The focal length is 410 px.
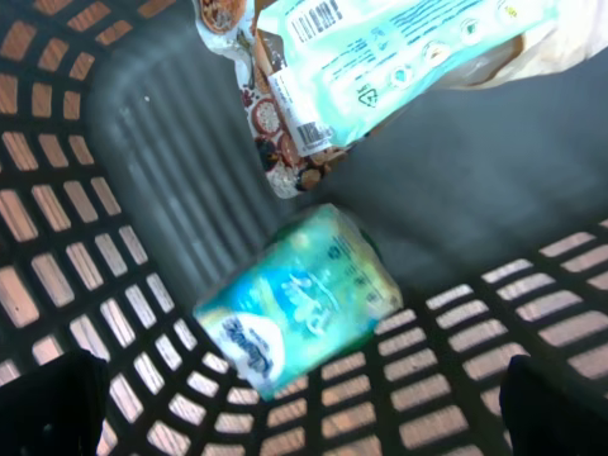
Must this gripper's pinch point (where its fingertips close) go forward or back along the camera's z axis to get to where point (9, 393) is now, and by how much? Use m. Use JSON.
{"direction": "back", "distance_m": 0.025}

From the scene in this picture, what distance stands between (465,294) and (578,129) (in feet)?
0.405

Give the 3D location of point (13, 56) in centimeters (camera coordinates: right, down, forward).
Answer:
(-15.1, -8.9, 21.0)

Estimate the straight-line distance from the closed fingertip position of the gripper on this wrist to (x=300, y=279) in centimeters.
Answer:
6.9

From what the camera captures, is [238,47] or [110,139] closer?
[238,47]

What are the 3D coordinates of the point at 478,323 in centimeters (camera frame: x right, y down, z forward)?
(8.8, 4.8, 20.8)

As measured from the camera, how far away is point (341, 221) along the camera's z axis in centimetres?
16.9

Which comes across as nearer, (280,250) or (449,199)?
(280,250)

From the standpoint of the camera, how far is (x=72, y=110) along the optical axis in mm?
259

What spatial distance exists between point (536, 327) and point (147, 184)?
248mm

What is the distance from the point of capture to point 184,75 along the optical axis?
0.270 m

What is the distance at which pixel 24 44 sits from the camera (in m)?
0.212

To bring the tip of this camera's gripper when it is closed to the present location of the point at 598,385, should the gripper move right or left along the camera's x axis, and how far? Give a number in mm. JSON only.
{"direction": "right", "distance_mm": 106}

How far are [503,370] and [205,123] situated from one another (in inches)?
8.76

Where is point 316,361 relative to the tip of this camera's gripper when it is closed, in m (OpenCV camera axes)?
(0.007, 0.020, 0.071)

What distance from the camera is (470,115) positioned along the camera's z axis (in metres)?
0.255

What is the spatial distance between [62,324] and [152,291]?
68 mm

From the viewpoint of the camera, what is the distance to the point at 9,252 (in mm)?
191

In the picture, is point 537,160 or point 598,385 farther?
point 537,160

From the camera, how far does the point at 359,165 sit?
0.267 metres

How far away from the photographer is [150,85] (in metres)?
0.274

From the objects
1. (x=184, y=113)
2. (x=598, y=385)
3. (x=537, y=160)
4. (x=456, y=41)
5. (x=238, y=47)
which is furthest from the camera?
(x=184, y=113)

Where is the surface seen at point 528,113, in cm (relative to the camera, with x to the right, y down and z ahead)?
(13.7, -7.0, 25.2)

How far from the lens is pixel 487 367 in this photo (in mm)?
177

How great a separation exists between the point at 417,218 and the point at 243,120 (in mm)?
130

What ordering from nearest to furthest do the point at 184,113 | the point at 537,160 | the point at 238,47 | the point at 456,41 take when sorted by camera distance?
the point at 456,41
the point at 238,47
the point at 537,160
the point at 184,113

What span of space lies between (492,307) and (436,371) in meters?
0.051
